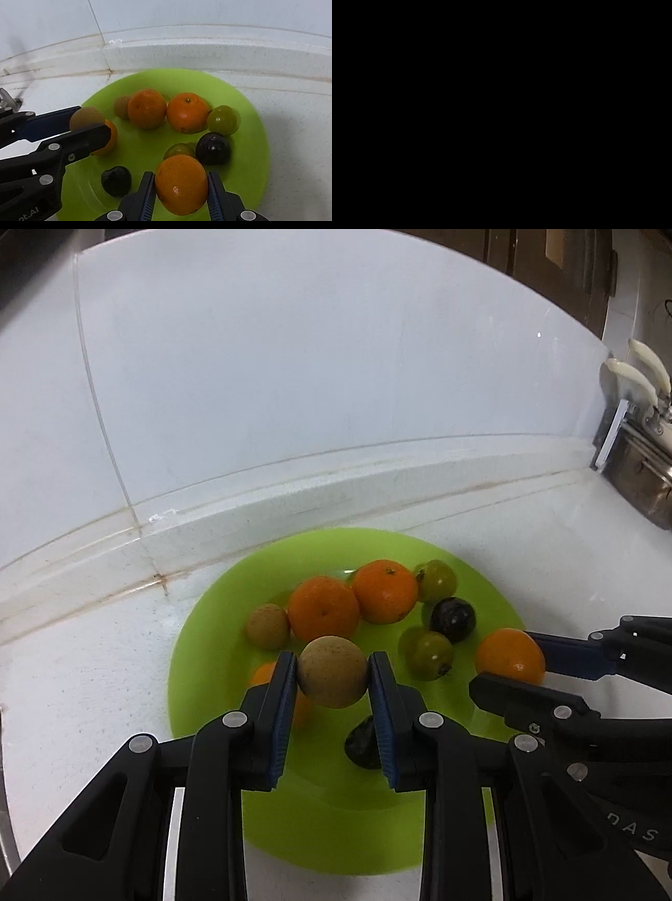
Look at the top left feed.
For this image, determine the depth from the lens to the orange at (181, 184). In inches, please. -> 4.0
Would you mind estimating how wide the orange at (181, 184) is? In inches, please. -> 1.1
